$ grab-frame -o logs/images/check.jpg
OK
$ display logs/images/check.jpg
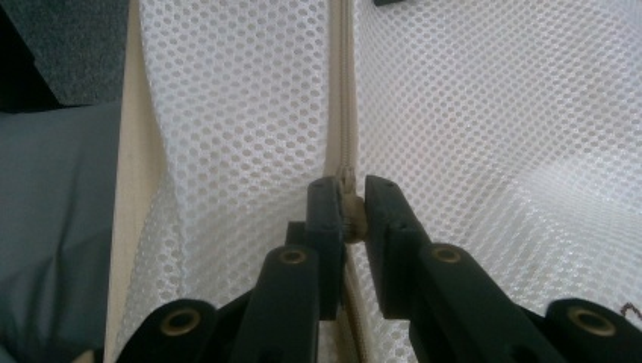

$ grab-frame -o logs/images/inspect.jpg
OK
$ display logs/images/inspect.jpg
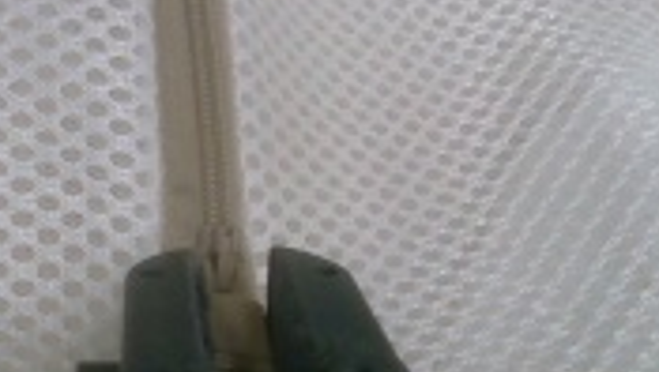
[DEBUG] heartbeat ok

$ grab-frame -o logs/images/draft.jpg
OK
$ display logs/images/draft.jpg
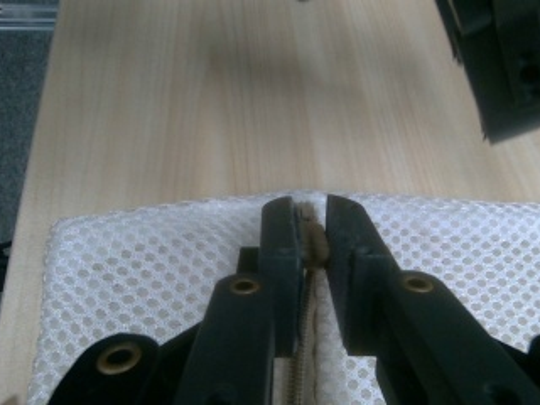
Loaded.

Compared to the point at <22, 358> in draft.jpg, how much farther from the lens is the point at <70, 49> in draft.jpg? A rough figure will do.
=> 2 in.
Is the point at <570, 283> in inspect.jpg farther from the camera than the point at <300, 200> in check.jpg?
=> Yes.
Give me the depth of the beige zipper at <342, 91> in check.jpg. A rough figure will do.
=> 5 in.
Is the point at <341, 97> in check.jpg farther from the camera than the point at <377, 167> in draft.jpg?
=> No.
